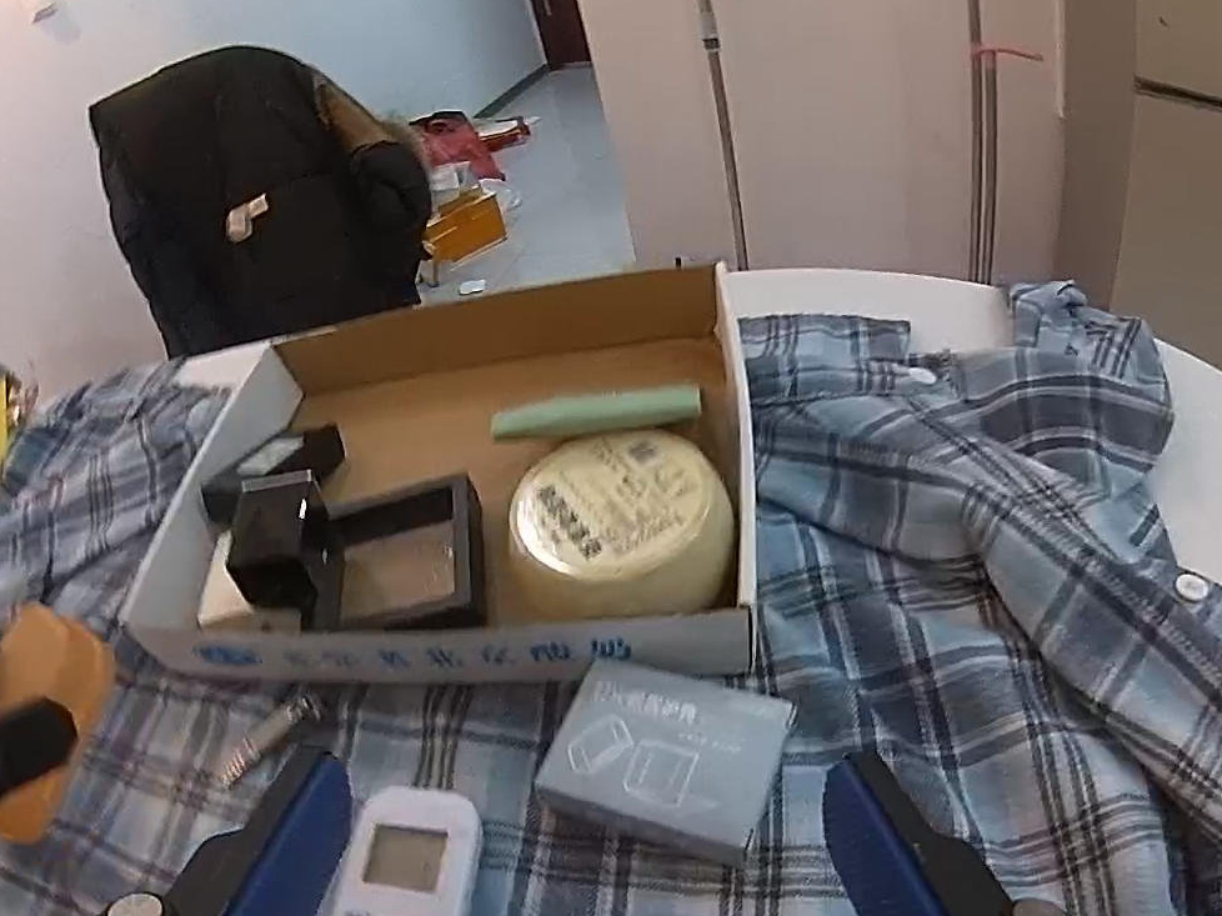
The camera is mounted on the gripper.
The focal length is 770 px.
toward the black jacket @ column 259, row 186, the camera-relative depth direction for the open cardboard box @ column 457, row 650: farther
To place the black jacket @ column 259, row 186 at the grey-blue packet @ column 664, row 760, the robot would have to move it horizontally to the right in the image.
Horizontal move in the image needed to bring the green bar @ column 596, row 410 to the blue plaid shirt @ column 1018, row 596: right.
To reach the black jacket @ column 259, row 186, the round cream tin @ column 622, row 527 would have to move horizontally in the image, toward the left.
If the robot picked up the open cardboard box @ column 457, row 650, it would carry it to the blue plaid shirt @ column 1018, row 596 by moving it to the right in the frame.
